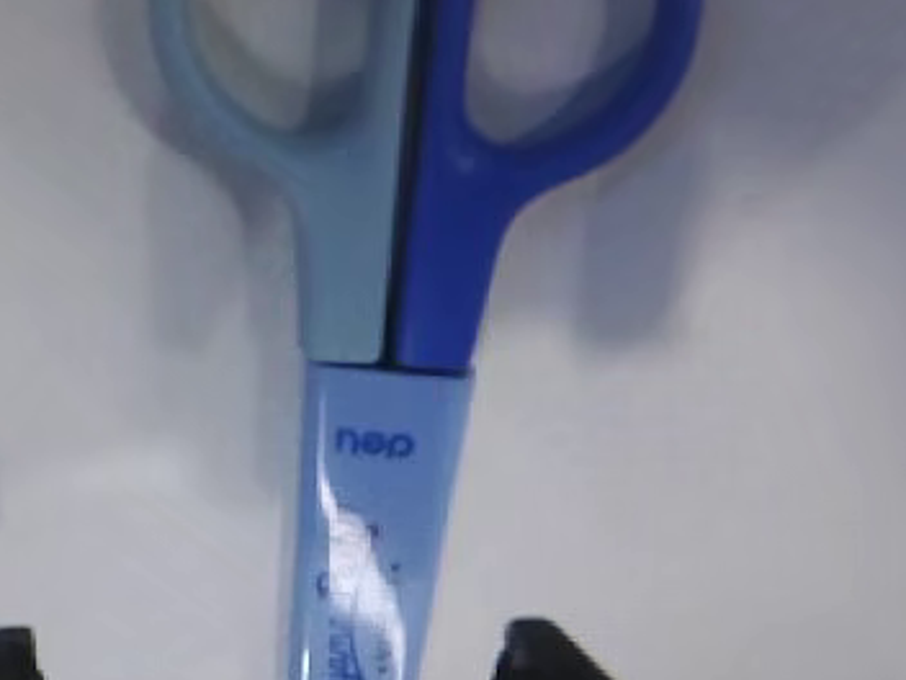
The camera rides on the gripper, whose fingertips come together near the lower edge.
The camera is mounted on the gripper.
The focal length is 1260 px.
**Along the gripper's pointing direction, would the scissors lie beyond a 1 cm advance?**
yes

